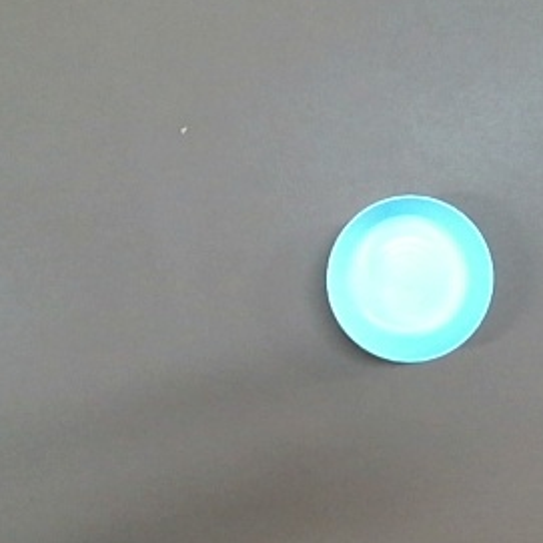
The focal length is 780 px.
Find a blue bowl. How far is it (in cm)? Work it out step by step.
Position in the image: (411, 263)
Opposite edges: (327, 279), (491, 279)
Size in the image = 491 - 327 = 164 px
Actual size ≈ 12.3 cm
Depth = focal length · actual size / size in the image = 780 · 12.3 / 164 = 58.5 cm
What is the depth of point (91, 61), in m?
0.58
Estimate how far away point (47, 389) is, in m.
0.62
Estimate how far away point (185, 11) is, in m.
0.57
